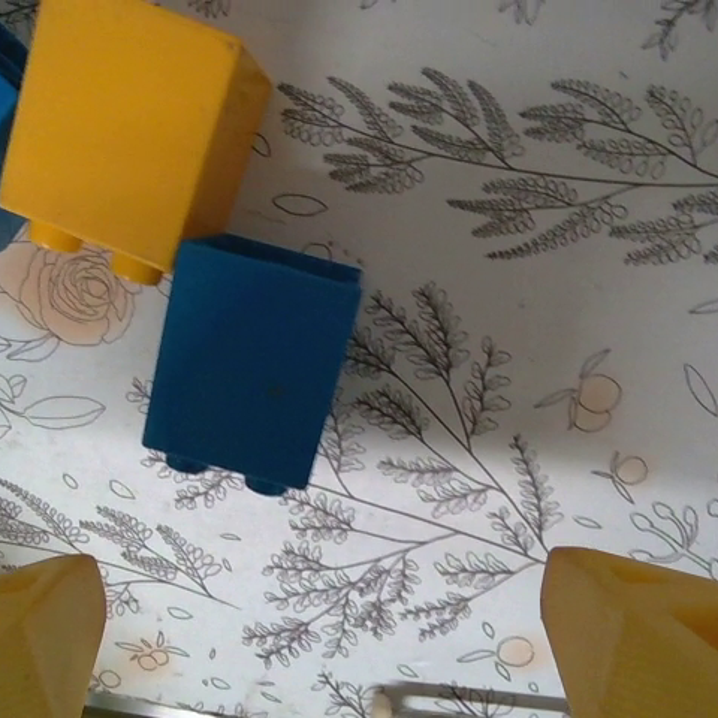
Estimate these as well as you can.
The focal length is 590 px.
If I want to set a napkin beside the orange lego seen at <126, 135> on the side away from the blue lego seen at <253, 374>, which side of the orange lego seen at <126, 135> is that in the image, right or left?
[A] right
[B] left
[B] left
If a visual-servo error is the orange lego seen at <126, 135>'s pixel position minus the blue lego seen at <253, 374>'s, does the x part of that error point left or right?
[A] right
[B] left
[B] left
